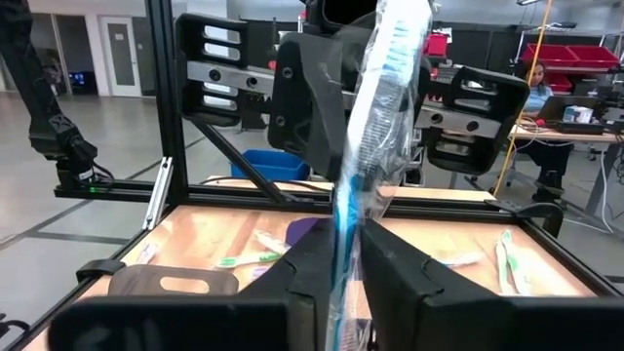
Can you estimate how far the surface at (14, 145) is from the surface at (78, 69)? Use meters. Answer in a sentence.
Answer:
The actual distance between the surface at (78, 69) and the surface at (14, 145) is close to 1.69 m.
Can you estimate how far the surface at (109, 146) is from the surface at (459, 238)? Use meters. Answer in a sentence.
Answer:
The actual distance between the surface at (459, 238) and the surface at (109, 146) is close to 4.14 m.
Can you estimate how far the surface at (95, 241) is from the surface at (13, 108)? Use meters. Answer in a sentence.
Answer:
The actual distance between the surface at (13, 108) and the surface at (95, 241) is close to 4.62 m.
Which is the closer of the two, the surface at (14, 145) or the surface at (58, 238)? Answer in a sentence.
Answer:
Comparing the surface at (14, 145) and the surface at (58, 238), the smaller distance from the camera belongs to the surface at (58, 238).
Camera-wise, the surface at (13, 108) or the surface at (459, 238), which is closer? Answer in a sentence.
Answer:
Between the surface at (13, 108) and the surface at (459, 238), the one that comes first in depth is the surface at (459, 238).
